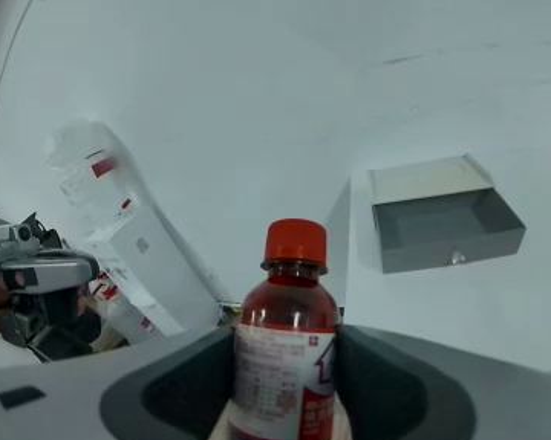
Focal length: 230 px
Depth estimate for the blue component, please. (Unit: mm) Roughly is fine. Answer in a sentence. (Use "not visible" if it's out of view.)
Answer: not visible
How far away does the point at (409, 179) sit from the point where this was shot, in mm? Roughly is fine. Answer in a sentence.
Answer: I'd estimate 423 millimetres.
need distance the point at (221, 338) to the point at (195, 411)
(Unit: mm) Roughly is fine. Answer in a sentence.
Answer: I get 28 millimetres.
